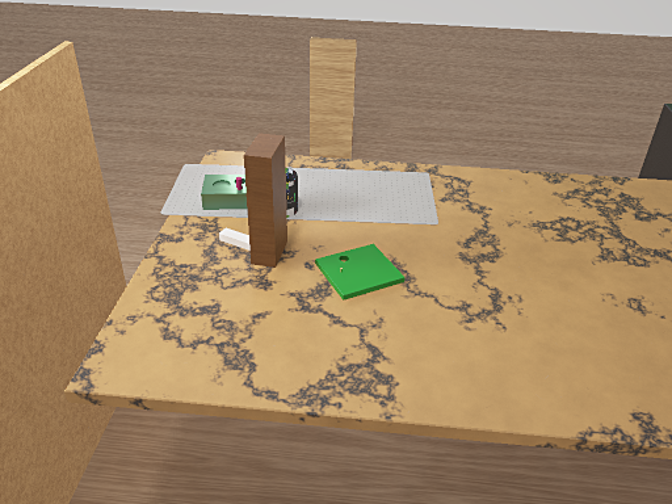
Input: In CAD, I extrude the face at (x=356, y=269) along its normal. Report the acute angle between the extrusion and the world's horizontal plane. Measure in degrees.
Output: 90 degrees
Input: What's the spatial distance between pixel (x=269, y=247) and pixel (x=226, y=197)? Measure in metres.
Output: 0.238 meters
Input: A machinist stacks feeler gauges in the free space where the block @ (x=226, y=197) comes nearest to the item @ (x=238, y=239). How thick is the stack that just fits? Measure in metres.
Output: 0.098 meters
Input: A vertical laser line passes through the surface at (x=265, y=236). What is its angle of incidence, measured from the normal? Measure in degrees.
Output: 90 degrees
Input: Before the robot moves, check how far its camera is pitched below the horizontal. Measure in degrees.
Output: 36 degrees
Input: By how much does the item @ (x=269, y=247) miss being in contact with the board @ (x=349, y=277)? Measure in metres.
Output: 0.073 meters
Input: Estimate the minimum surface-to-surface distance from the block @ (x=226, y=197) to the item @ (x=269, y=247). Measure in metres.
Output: 0.118 meters
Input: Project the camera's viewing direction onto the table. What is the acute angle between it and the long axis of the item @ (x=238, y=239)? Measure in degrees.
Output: 63 degrees
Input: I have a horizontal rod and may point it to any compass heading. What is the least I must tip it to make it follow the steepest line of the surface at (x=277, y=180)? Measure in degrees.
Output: 90 degrees
